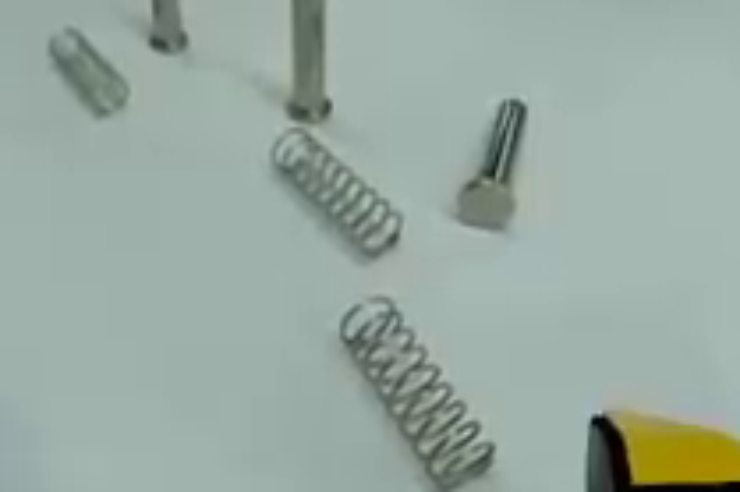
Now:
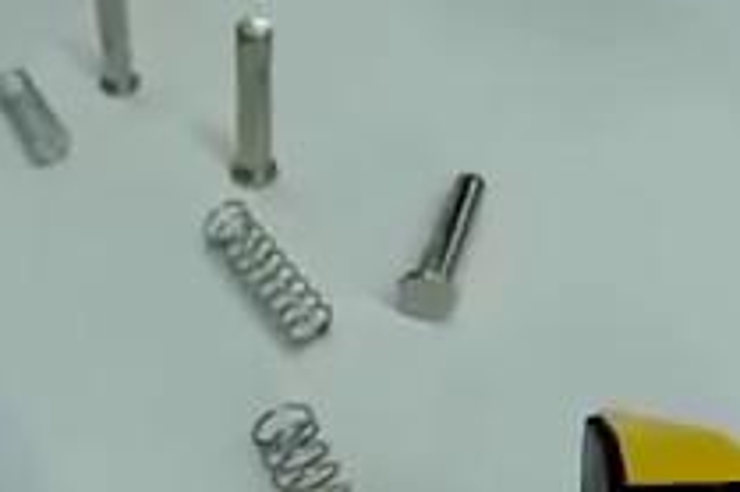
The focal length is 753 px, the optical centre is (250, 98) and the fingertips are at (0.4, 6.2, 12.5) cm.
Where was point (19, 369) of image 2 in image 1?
[91, 316]
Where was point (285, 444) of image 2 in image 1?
[371, 336]
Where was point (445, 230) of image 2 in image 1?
[495, 148]
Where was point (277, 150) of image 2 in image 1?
[330, 90]
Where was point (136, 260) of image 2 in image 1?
[198, 197]
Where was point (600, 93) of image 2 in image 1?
[623, 35]
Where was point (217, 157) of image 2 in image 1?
[272, 100]
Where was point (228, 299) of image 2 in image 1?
[299, 217]
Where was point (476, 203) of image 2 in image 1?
[521, 124]
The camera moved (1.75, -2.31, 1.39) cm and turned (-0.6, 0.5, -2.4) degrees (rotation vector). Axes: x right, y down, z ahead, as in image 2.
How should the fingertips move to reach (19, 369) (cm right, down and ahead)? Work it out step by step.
Same point in image 1: (91, 316)
Lens distortion: too large to triangulate
Depth ≈ 18.8 cm
Right of the camera ≈ -6.3 cm
Down from the camera ≈ 7.4 cm
From the fingertips = (right, down, depth) - fingertips = (-6.3, 7.4, 18.8) - (0.4, 6.2, 12.5) = (-6.7, 1.2, 6.3) cm
Between the fingers? no
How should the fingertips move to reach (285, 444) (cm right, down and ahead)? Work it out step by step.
Same point in image 1: (371, 336)
Lens distortion: too large to triangulate
Depth ≈ 17.0 cm
Right of the camera ≈ 0.8 cm
Down from the camera ≈ 8.5 cm
From the fingertips = (right, down, depth) - fingertips = (0.8, 8.5, 17.0) - (0.4, 6.2, 12.5) = (0.4, 2.3, 4.5) cm
Between the fingers? no
